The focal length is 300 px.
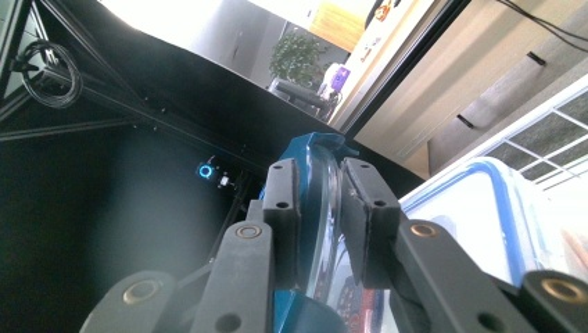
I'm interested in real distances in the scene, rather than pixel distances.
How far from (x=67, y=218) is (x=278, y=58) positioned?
385.4cm

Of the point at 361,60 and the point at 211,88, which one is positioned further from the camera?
the point at 361,60

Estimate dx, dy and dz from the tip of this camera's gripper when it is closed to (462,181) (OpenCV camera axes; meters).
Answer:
(0.071, 0.001, 0.029)

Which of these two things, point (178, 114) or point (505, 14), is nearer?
point (505, 14)

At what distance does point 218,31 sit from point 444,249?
16.056ft

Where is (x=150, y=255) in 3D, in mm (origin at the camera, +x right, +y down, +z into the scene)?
(-591, 372, 1239)

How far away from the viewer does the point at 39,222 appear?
1.13 meters

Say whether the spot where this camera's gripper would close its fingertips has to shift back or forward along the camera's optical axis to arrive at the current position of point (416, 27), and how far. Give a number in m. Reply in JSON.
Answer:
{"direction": "forward", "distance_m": 0.992}

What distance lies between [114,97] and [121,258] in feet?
2.32

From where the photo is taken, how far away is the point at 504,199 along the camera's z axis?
0.375ft

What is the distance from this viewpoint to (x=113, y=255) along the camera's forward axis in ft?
3.89

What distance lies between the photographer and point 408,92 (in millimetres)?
1412

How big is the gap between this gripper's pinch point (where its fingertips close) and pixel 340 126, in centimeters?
132.2

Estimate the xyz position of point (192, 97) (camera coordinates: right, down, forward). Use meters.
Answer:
(-0.461, -0.309, 1.368)

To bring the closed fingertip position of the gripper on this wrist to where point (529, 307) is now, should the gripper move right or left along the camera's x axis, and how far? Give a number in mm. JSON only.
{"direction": "right", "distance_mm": 34}

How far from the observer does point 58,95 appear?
1296mm

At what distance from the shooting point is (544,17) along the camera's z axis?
1.04 meters

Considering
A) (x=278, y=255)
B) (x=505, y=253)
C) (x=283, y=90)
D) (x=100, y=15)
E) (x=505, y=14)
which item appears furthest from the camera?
(x=283, y=90)

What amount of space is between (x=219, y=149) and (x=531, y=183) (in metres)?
1.40

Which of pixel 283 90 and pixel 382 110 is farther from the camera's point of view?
pixel 283 90

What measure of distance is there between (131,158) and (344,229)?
1489 mm

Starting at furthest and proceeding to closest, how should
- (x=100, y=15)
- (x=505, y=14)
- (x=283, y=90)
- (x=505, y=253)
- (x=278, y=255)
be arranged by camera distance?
1. (x=283, y=90)
2. (x=100, y=15)
3. (x=505, y=14)
4. (x=505, y=253)
5. (x=278, y=255)

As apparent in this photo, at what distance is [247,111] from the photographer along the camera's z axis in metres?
1.35

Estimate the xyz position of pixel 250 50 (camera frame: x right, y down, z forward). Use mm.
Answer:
(-677, -1806, 4716)

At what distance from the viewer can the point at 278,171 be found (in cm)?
10.0

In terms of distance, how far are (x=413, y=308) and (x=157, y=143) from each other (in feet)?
5.09

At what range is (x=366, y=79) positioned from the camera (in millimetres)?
1325
